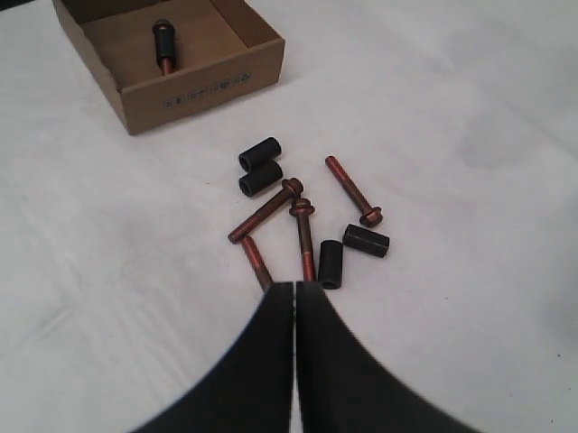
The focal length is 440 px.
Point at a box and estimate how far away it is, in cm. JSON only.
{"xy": [203, 88], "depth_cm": 37.6}
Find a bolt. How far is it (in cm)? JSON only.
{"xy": [257, 262], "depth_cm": 32.5}
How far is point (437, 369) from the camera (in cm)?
31.8
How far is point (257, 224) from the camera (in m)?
0.343
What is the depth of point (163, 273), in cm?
32.0
